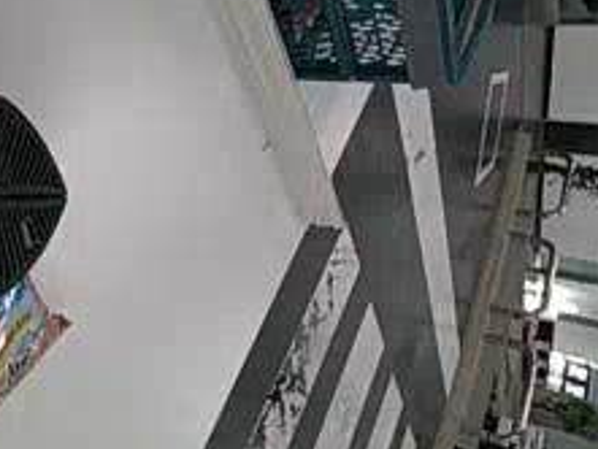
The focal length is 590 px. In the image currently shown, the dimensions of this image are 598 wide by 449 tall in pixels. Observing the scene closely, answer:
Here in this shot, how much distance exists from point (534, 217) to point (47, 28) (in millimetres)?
8771

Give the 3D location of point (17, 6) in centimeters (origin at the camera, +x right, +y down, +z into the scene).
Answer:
(-14.6, -11.3, 28.6)

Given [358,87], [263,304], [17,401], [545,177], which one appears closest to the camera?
[17,401]

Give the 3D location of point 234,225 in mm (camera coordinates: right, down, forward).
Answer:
(-58, 1, 515)

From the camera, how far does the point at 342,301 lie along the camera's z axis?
3.035 metres

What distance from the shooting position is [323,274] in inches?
108.32

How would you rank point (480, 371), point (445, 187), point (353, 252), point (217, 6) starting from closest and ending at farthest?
point (217, 6) < point (353, 252) < point (445, 187) < point (480, 371)

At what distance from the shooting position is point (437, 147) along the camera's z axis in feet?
14.097

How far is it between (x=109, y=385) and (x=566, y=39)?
10.175m

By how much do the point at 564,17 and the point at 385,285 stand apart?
23.912 ft

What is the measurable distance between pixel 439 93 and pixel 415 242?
3.447 ft

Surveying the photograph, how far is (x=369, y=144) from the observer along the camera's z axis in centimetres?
303.5

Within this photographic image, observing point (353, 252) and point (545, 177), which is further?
point (545, 177)

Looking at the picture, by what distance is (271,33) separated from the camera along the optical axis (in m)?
0.450

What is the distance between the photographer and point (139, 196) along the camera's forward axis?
397 mm

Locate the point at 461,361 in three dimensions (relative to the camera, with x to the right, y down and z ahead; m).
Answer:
(1.715, 1.459, 6.593)

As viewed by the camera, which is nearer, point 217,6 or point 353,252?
point 217,6

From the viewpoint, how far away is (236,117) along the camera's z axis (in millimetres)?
492

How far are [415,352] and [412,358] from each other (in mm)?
60

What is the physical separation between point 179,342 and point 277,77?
23.1cm

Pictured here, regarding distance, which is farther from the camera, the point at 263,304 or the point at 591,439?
the point at 591,439

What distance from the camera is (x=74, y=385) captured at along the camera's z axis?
0.368 metres

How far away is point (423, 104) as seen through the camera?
3.822 meters
